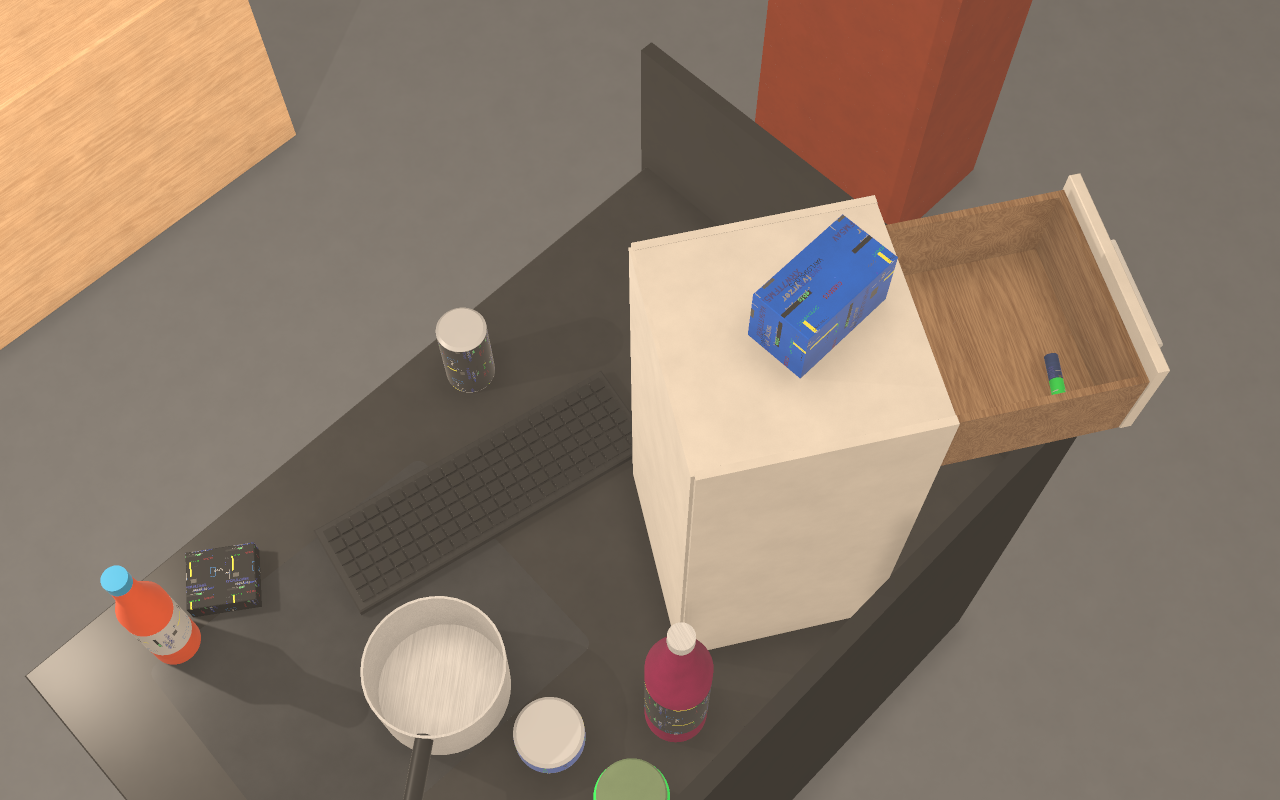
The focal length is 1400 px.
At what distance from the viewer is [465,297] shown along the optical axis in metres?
2.680

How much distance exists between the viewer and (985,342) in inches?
57.74

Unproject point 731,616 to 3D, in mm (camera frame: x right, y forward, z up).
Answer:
(107, 1640, -253)

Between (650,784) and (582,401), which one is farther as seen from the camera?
(582,401)

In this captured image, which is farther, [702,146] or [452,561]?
[702,146]

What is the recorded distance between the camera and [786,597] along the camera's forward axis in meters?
1.624

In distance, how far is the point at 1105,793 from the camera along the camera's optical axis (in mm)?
2256

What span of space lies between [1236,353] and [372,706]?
1.795 metres

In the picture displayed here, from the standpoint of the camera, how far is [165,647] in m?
1.677

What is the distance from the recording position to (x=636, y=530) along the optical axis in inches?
71.40

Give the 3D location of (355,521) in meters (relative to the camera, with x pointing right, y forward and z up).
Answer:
(-0.365, 1.802, -0.156)

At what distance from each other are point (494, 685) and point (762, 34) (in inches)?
68.44

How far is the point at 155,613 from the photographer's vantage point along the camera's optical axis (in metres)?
1.609

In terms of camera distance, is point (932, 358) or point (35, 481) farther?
point (35, 481)

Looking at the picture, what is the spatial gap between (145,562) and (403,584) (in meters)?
0.878

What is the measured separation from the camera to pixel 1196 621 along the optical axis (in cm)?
238.5

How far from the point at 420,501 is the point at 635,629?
32.4 cm
